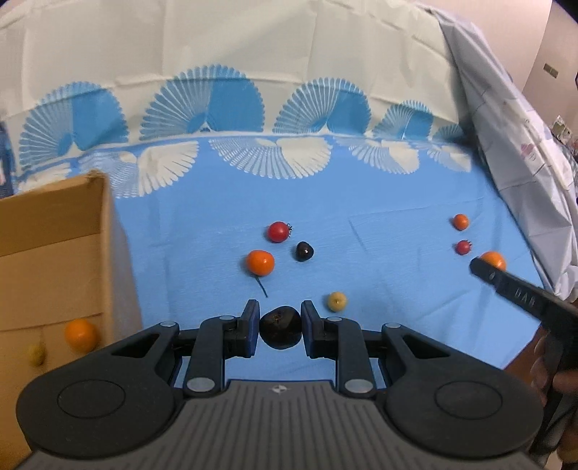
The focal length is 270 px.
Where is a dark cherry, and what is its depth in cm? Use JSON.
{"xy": [280, 332], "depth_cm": 13.7}
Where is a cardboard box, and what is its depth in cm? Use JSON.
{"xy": [54, 253], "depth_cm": 28.7}
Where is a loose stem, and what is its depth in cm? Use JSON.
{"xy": [261, 286], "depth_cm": 36.0}
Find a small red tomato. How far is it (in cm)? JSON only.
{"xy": [463, 247], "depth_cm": 46.5}
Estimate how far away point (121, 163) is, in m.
0.462
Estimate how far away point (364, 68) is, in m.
0.551
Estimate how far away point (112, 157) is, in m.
0.460
